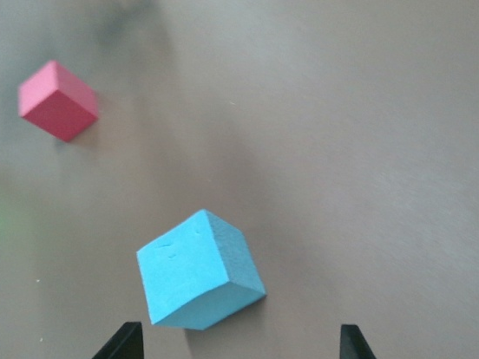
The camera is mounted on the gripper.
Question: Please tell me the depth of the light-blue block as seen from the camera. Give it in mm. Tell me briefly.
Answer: The depth is 216mm.

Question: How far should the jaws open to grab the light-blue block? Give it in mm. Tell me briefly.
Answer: Looks like 85mm.

